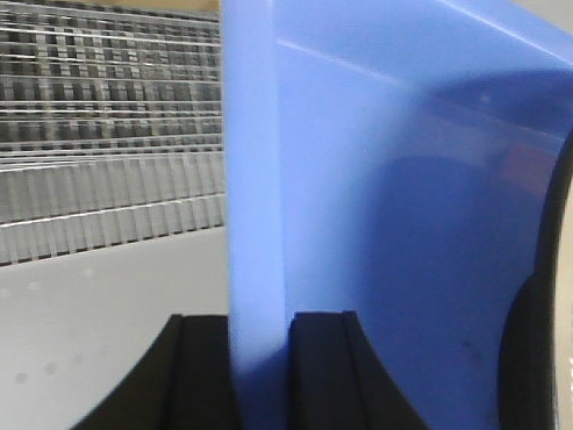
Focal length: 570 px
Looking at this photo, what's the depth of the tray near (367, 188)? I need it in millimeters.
184
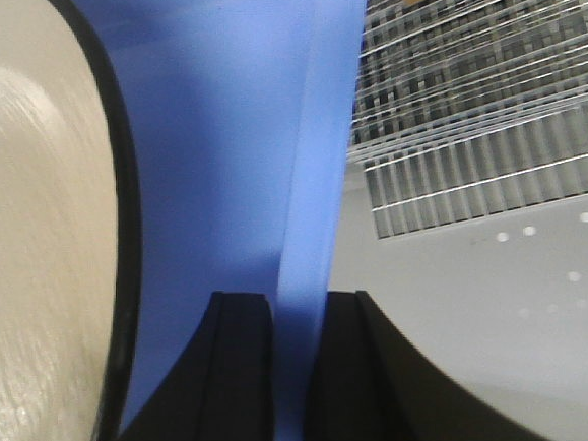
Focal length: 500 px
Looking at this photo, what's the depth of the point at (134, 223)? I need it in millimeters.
103
